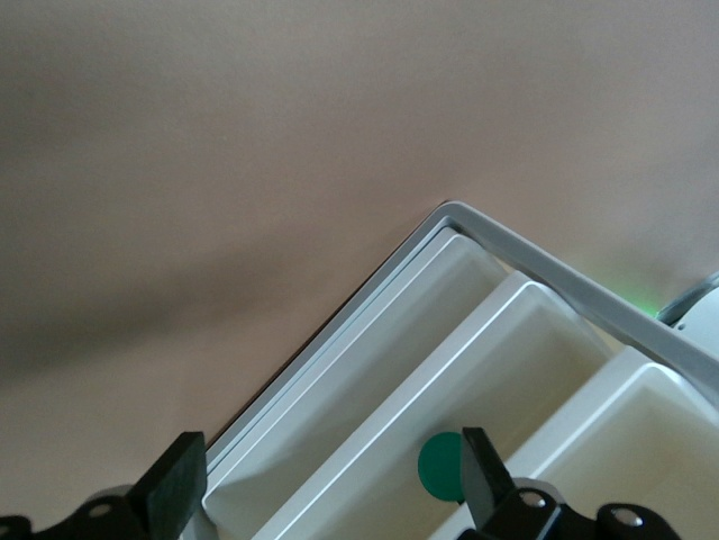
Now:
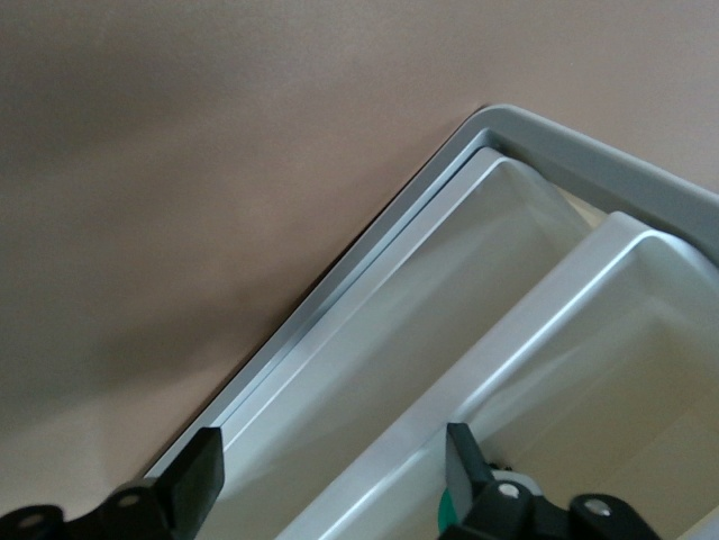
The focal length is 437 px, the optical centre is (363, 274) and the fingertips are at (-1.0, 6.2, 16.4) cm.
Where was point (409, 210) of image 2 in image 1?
[396, 268]
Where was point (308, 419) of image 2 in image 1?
[316, 420]
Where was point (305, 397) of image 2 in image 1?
[315, 403]
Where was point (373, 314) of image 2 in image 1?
[368, 340]
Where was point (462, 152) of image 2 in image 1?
[431, 230]
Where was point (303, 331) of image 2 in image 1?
[311, 362]
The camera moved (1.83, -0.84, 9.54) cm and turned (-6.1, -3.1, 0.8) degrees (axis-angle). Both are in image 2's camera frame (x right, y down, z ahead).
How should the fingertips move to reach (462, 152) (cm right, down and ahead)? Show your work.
Same point in image 1: (431, 230)
Lens distortion: small
Without the rotation = (431, 230) rotated by (6.1, 3.1, -0.8) degrees = (456, 180)
Shift in y = 180 - 152 = 28 px
Pixels from centre = 180 - 274 = -94 px
Depth = (focal length × move down - pixels from centre × move ahead) / shift = (437 × (-0.84) - (-94) × 9.54) / 28 = (-367.08 - (-896.76)) / 28 = 529.68 / 28 = 18.9 cm
Right of the camera = (x - centre x) × depth / focal length = (462 - 363) × 18.9 / 437 = 4.3 cm
Down from the camera = (y - centre y) × depth / focal length = (152 - 274) × 18.9 / 437 = -5.3 cm
From the fingertips = (right, down, depth) - fingertips = (4.3, -5.3, 18.9) - (-1.0, 6.2, 16.4) = (5.3, -11.5, 2.5) cm
Would closing now pinch that exact spot? no
